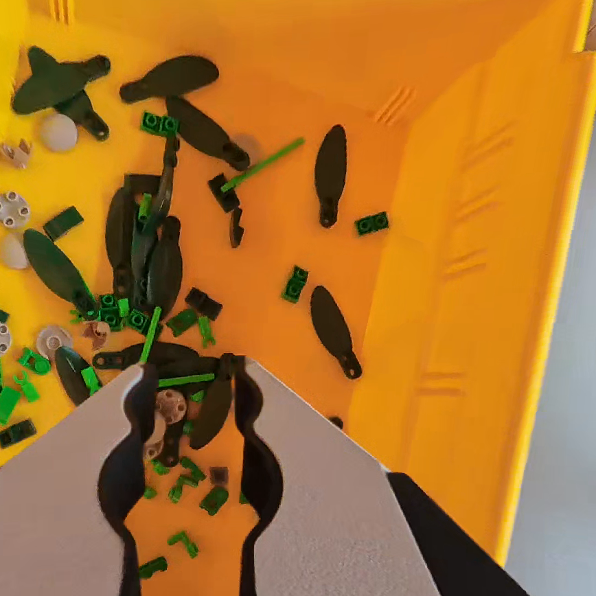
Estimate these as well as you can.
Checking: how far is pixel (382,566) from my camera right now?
Looking through the camera, pixel (382,566) is about 2.9 inches away.
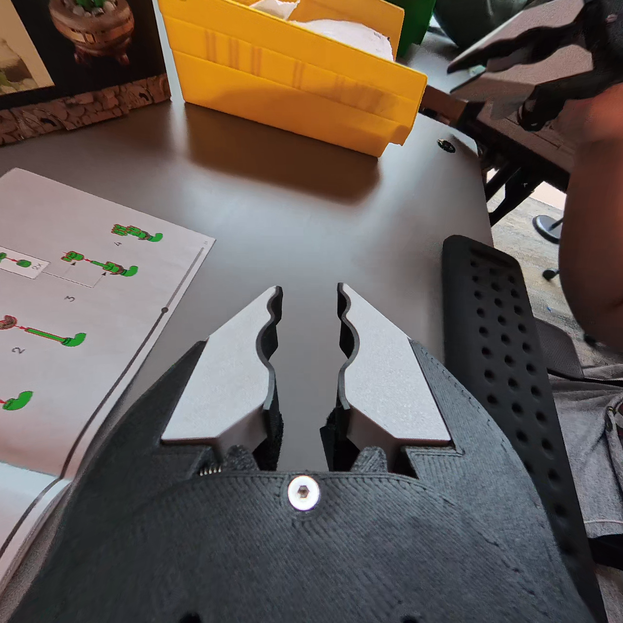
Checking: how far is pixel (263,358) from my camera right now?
Looking through the camera, pixel (263,358) is about 3.4 inches away.
